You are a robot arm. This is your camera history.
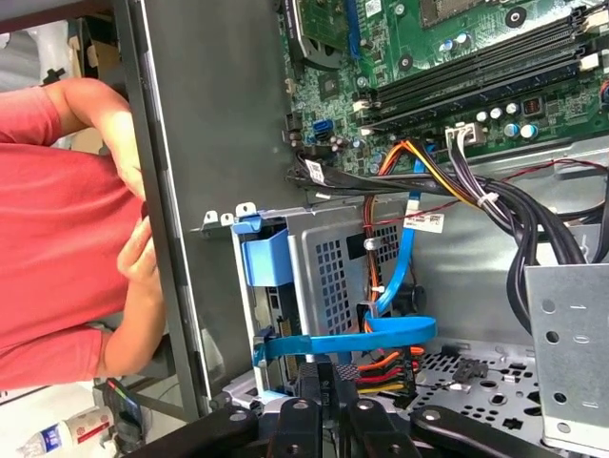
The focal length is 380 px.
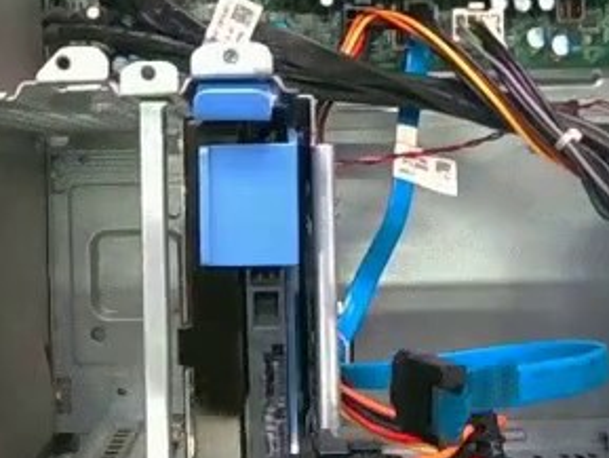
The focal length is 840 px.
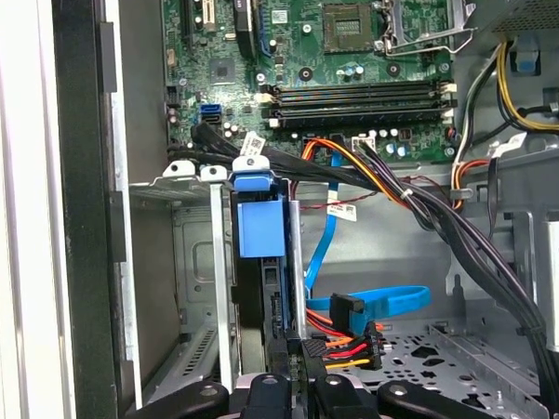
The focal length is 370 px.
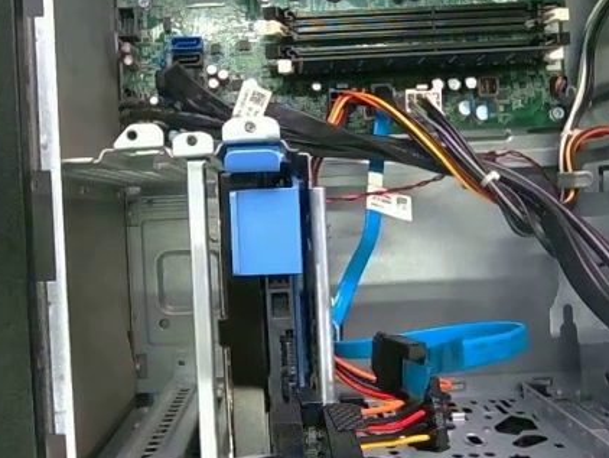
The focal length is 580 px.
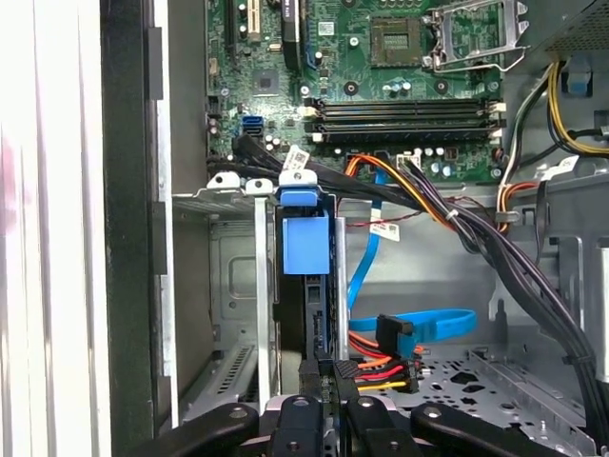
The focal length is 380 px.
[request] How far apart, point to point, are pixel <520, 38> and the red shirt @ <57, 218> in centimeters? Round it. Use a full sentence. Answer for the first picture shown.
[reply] Pixel <520, 38> and the red shirt @ <57, 218> are 70cm apart.
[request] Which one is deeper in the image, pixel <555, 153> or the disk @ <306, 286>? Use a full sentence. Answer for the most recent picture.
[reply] Between pixel <555, 153> and the disk @ <306, 286>, the one that lies farther from the camera is pixel <555, 153>.
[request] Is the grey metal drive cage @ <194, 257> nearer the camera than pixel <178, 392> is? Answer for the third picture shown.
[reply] Nope
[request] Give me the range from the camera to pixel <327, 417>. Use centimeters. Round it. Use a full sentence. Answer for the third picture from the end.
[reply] Measured from the camera, pixel <327, 417> is 10cm away.
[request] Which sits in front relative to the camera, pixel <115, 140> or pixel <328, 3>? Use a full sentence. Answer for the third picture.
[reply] Between pixel <115, 140> and pixel <328, 3>, the one that comes first in depth is pixel <115, 140>.
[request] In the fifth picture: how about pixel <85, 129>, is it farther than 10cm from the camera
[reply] Yep
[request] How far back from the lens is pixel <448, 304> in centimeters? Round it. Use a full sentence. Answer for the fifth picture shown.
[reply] Pixel <448, 304> is at a depth of 33cm.
